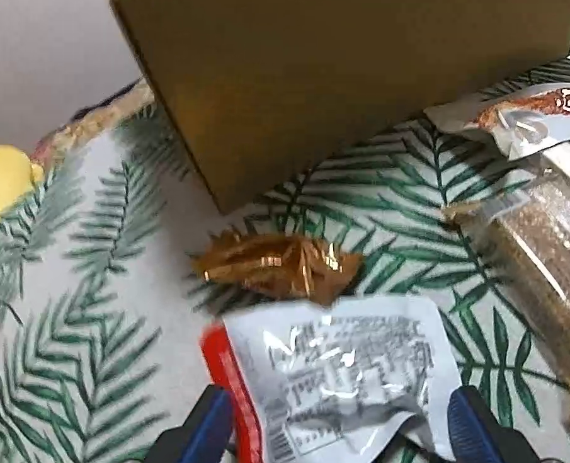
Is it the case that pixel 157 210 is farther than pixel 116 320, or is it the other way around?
pixel 157 210

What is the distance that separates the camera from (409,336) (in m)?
0.128

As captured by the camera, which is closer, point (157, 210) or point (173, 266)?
point (173, 266)

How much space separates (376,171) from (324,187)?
0.094ft

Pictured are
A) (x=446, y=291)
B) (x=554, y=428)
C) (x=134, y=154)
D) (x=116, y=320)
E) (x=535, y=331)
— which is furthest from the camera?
(x=134, y=154)

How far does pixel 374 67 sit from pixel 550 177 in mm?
100

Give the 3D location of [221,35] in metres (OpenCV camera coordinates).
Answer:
(-0.027, -0.077, 0.137)

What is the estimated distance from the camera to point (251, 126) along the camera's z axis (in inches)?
6.85

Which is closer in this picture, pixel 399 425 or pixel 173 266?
pixel 399 425

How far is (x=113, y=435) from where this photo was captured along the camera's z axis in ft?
0.459

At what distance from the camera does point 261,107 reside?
0.555ft

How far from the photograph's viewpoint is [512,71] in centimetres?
22.8

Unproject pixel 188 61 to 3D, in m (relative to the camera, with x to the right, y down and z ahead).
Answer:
(-0.039, -0.067, 0.139)

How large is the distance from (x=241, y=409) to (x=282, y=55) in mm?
140

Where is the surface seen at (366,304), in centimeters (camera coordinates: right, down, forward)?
(2.9, 2.6, 13.7)

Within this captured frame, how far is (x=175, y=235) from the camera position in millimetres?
204

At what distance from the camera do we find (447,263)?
0.151 m

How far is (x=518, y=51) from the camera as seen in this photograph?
0.706 ft

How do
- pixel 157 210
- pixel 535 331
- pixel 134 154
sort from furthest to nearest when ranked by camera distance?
pixel 134 154 > pixel 157 210 > pixel 535 331

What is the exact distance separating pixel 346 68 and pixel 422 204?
75 mm

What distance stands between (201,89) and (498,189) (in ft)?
0.473

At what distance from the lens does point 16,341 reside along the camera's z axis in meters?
0.193
